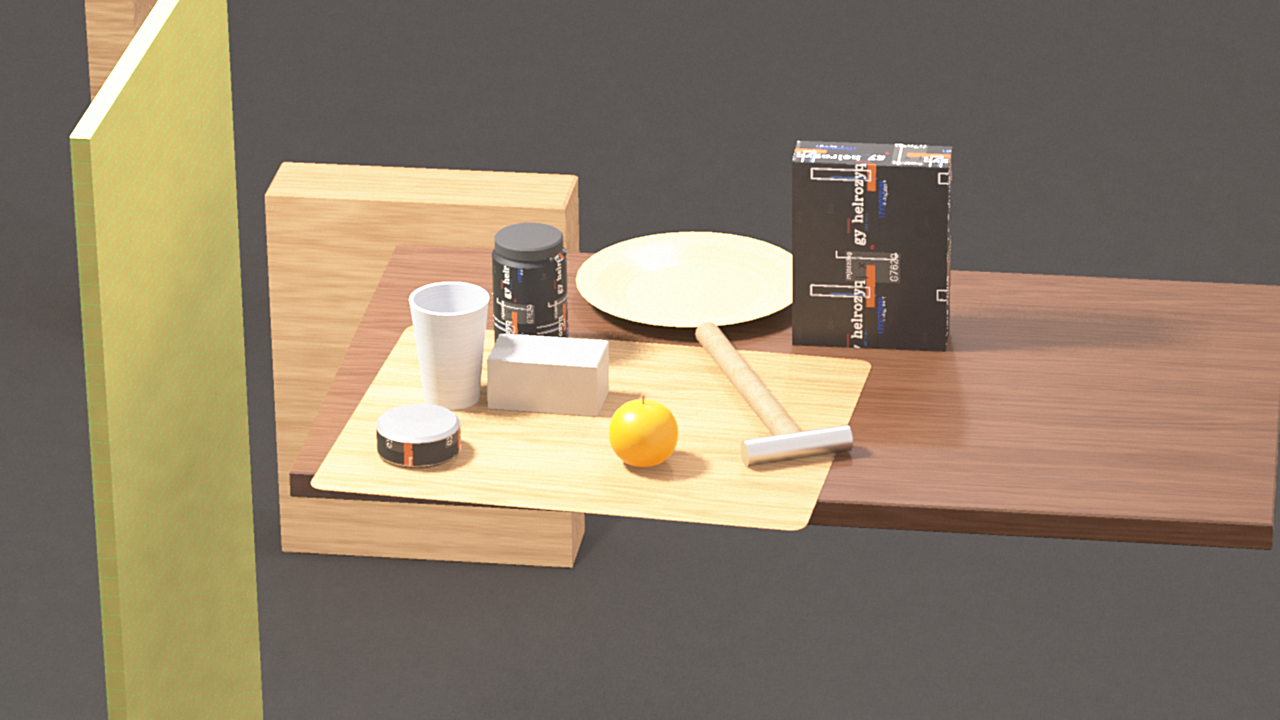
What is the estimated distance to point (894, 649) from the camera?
650.8cm

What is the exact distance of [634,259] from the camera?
535.1cm

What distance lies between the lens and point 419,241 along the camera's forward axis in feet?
21.49

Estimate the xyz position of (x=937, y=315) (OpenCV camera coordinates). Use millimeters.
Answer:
(311, -47, 5136)

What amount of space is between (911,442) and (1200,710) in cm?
150.8

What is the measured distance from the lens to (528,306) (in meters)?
5.10

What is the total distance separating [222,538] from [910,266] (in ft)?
2.86

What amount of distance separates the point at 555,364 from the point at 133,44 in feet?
1.77

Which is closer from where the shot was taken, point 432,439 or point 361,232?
point 432,439

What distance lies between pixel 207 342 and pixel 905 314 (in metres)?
0.77

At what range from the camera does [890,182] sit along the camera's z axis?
5079mm

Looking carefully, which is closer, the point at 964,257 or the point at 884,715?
the point at 884,715

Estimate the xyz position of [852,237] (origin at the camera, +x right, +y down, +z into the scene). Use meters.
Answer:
(0.221, -0.127, 5.110)

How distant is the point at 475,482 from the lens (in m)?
4.89

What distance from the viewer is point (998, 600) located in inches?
261.04

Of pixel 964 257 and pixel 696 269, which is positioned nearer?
pixel 696 269

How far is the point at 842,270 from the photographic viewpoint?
5128 mm
